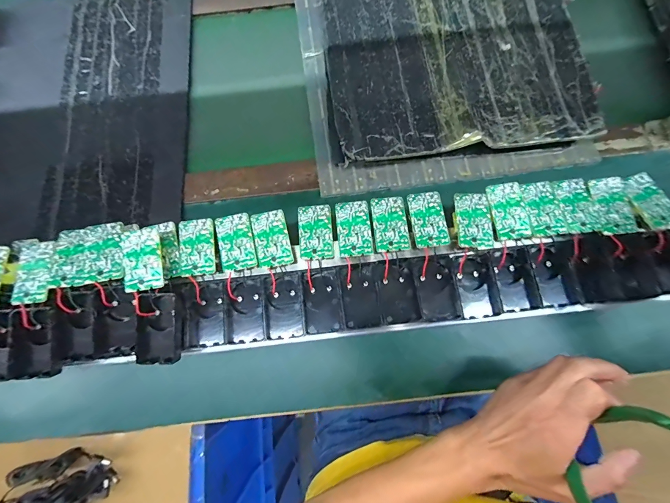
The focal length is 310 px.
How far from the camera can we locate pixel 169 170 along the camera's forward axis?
470 millimetres

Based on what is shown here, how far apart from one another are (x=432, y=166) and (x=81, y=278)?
0.444 metres

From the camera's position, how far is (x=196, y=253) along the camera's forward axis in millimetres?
350

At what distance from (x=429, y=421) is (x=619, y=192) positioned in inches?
14.87

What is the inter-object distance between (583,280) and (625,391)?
29.7 cm

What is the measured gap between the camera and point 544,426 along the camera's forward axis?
271mm

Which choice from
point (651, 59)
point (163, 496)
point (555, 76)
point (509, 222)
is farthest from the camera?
point (651, 59)

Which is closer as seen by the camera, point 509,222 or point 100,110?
point 509,222

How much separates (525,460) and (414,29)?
1.804 ft

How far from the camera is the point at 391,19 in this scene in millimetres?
476

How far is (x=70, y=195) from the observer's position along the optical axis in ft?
1.512

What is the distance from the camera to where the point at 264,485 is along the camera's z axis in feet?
2.181

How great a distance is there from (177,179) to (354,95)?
0.939ft

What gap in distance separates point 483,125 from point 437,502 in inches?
17.49

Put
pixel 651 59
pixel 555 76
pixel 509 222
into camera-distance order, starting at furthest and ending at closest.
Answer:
1. pixel 651 59
2. pixel 555 76
3. pixel 509 222

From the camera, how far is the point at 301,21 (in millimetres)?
527

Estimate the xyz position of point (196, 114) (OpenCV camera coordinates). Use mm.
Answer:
(-217, -214, 494)

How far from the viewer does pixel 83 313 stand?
34.1 centimetres

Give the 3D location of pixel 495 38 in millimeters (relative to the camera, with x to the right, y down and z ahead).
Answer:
(235, -312, 461)

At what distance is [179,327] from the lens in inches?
13.05

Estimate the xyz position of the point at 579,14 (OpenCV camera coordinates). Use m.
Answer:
(0.453, -0.439, 0.582)

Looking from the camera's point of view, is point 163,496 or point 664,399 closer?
point 163,496

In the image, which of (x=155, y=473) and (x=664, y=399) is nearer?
(x=155, y=473)
